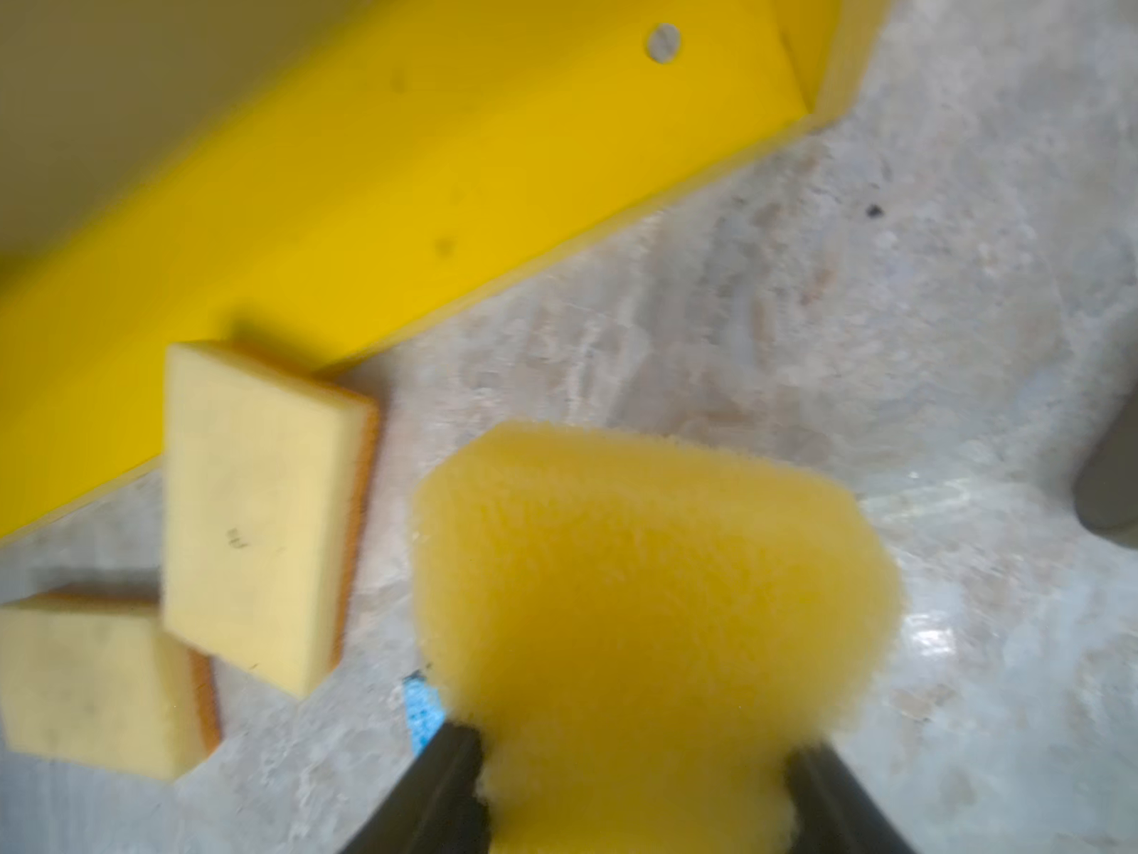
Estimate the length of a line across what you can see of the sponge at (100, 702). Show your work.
True size ~ 7.8 cm
Edges: (94, 765), (110, 600)
Size in the image = sqrt((110 - 94)**2 + (765 - 600)**2) = 166 px
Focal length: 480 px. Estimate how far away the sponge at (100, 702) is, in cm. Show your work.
Distance = focal length * true size / size in the image = 480 * 7.8 / 166 = 22.6 cm
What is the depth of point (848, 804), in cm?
6.5
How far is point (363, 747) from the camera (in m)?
0.21
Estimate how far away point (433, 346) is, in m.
0.18
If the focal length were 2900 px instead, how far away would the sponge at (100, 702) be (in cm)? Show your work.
Distance = focal length * true size / size in the image = 2900 * 7.8 / 166 = 136.3 cm
